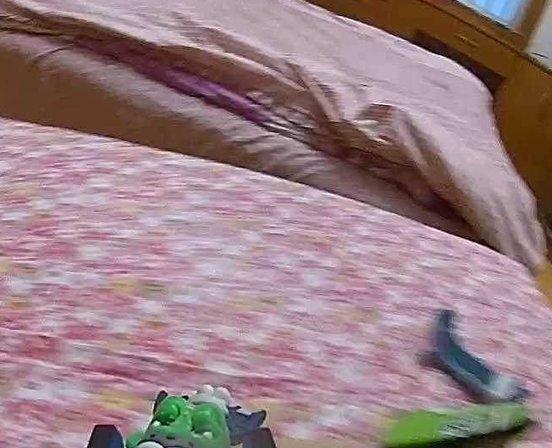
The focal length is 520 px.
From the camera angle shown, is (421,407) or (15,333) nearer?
(15,333)

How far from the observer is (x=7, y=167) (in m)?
0.278

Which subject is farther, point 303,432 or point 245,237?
point 245,237

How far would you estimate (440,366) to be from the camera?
0.276m

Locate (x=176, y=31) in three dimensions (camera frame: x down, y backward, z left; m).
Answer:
(-0.354, -0.895, 0.168)

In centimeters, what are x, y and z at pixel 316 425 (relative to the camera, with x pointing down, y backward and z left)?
(8.2, -20.5, -1.8)

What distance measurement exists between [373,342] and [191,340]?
0.333 feet

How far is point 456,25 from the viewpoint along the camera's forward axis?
2.788 m

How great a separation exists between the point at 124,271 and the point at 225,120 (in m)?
0.605

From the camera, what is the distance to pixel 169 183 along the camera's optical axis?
0.327 meters

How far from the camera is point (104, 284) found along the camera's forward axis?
0.228 m

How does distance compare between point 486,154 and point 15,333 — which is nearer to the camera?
point 15,333

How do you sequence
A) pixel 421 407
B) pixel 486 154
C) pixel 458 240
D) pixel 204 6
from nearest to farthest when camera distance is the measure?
pixel 421 407 → pixel 458 240 → pixel 486 154 → pixel 204 6

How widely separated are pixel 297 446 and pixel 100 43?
86.2cm

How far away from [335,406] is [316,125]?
0.635 metres

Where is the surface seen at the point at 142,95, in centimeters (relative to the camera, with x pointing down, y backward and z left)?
(-21.7, -82.8, 21.3)

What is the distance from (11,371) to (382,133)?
2.240 ft

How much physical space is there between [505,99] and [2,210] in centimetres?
300.6

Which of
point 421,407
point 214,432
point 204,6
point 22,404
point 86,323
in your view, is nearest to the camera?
point 214,432

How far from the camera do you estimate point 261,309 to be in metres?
0.256

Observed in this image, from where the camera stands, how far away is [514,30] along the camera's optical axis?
3.031m

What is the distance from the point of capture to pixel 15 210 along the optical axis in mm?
248

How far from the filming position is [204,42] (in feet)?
2.894
